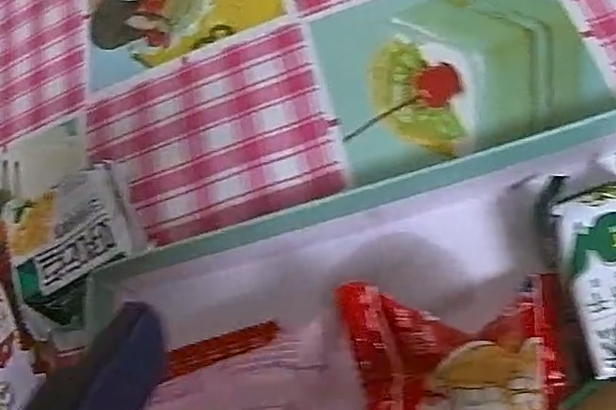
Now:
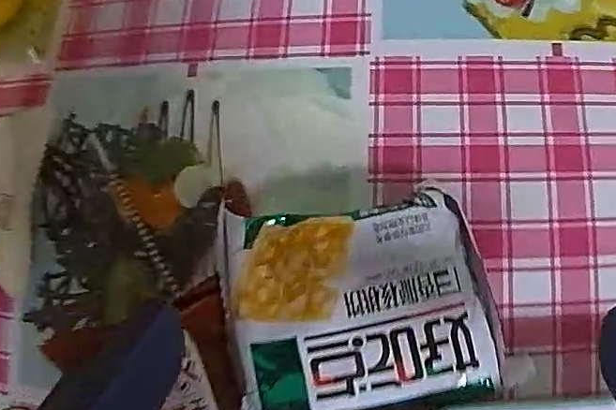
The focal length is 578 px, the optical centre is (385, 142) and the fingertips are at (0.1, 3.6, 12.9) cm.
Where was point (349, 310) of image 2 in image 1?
[56, 235]
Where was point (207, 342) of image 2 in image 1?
[6, 280]
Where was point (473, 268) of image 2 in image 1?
[121, 196]
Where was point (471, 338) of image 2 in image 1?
[110, 230]
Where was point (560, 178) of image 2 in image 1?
[189, 135]
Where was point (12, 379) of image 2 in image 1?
out of view
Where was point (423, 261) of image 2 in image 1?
[86, 197]
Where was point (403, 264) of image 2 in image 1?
[77, 203]
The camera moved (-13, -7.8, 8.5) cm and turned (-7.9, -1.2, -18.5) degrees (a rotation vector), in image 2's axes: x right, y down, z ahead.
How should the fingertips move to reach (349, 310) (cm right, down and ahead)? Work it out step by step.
Same point in image 1: (56, 235)
Lens distortion: too large to triangulate
Depth by eye ≈ 13.8 cm
Right of the camera = (x − centre x) × depth ÷ focal length = (349 − 385) × 13.8 ÷ 578 = -0.9 cm
Down from the camera = (y − centre y) × depth ÷ focal length = (310 − 142) × 13.8 ÷ 578 = 4.0 cm
Offset = (right, down, depth) − fingertips = (-0.9, 4.0, 13.8) − (0.1, 3.6, 12.9) = (-1.0, 0.4, 0.9) cm
Is that point where the fingertips would close? maybe
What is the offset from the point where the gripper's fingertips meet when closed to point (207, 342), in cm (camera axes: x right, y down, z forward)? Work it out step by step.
Same point in image 1: (6, 280)
Lens distortion: large, but it has little effect on this depth
Without the rotation = (6, 280) rotated by (7.9, 1.2, 18.5) degrees = (15, 77)
Shift in y = 77 − 342 = -265 px
Pixels from centre = 77 − 142 = -65 px
Depth = (focal length × move down − pixels from centre × move ahead) ÷ shift = (578 × (-7.8) − (-65) × 8.5) ÷ (-265) = (-4508.4 − (-552.5)) ÷ (-265) = -3955.9 ÷ (-265) = 14.9 cm
Right of the camera ≈ -5.0 cm
Down from the camera ≈ 5.6 cm
Offset = (right, down, depth) − fingertips = (-5.0, 5.6, 14.9) − (0.1, 3.6, 12.9) = (-5.1, 2.0, 2.0) cm
Is that point where the fingertips would close? no
